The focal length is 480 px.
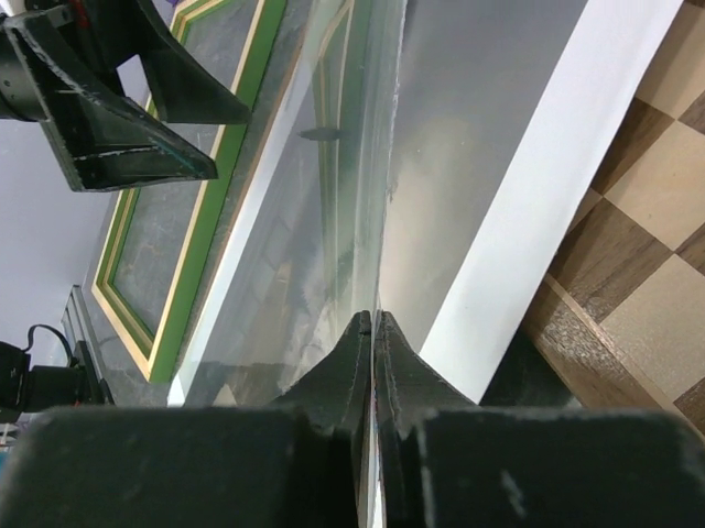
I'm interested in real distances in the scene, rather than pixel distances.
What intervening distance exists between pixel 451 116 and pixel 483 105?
0.019 metres

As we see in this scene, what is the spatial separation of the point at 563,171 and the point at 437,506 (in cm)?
15.3

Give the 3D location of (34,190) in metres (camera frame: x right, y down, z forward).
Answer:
(-0.546, -0.126, 0.844)

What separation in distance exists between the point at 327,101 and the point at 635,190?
223 millimetres

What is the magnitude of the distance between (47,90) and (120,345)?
1.374 feet

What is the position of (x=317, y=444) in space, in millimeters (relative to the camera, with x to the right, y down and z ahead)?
(-3, 16, 41)

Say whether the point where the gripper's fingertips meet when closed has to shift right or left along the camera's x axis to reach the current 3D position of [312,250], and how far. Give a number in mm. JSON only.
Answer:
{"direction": "left", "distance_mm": 31}

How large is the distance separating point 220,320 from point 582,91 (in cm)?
31.5

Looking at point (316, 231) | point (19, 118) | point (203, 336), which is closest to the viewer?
point (316, 231)

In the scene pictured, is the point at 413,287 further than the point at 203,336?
No

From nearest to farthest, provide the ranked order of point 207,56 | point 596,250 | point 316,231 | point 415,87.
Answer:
point 596,250, point 415,87, point 316,231, point 207,56

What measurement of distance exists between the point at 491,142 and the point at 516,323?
77 millimetres

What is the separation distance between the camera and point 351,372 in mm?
93

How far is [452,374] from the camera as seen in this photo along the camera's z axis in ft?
0.583

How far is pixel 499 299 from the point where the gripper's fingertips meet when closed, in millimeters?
50

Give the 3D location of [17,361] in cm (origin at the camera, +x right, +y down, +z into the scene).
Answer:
(-42.9, 12.5, 62.8)

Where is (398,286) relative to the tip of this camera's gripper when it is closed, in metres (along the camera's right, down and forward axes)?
(0.014, -0.007, 0.068)

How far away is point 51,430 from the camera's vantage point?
0.034 m

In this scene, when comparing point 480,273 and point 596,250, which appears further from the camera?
point 480,273

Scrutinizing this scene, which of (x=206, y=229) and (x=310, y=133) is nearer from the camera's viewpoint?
(x=310, y=133)

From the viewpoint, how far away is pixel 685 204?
0.438ft

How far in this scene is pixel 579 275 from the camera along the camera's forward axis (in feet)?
0.504

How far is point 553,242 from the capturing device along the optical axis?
155 mm

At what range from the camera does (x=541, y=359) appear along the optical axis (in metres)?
0.162

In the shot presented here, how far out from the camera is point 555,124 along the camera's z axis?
0.546ft

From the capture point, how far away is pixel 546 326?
159 millimetres

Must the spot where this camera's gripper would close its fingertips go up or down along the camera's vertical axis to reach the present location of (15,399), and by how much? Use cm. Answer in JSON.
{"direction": "down", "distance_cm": 15.1}
